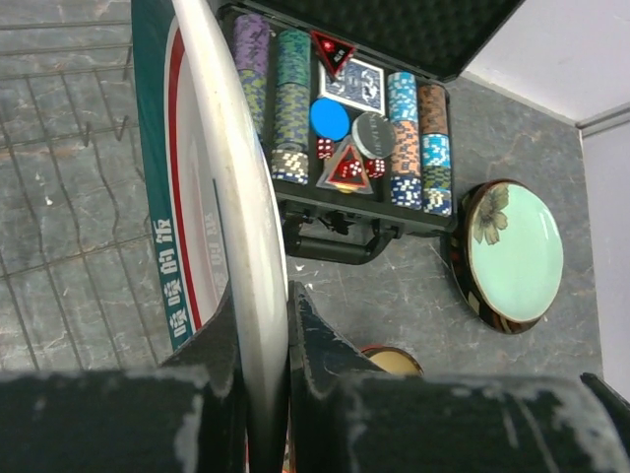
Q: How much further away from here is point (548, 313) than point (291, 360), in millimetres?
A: 632 millimetres
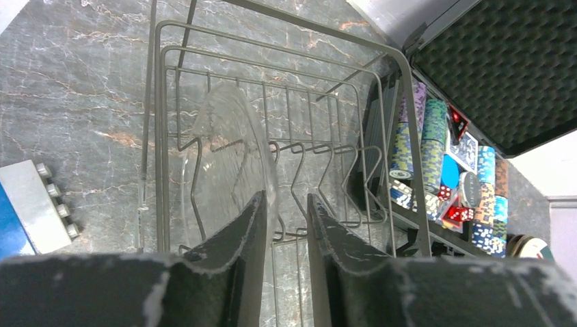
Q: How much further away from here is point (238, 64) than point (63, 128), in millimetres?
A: 93 millimetres
